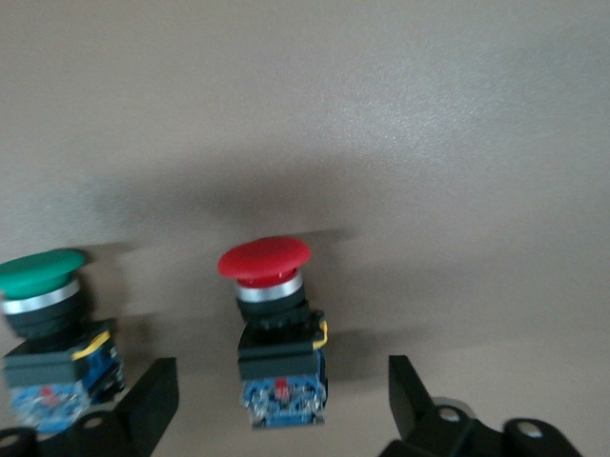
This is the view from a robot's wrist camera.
If you extend the line from the red button at (x=274, y=328) through the green button at (x=48, y=325) beyond the green button at (x=48, y=325), does it keep heading left or right horizontally?
left
When swapping the red button at (x=274, y=328) and the green button at (x=48, y=325), which object travels toward the left of the frame: the green button at (x=48, y=325) or the red button at (x=274, y=328)?
the red button
